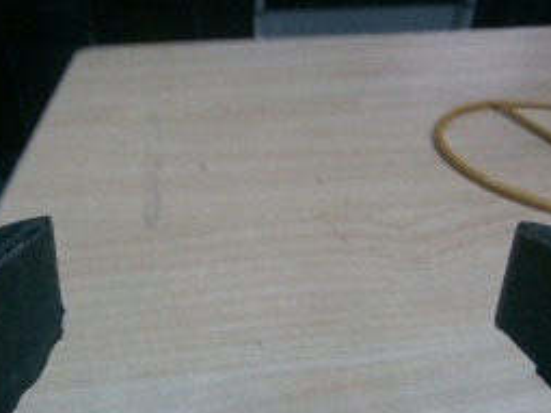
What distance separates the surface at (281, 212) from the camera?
Roughly 23.5 centimetres.

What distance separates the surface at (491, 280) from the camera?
Roughly 19.9 centimetres.

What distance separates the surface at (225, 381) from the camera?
Roughly 15.1 centimetres.

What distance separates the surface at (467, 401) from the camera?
Roughly 14.9 centimetres.

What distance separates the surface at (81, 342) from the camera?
Roughly 16.0 centimetres.

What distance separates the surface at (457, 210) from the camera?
Roughly 24.1 centimetres.

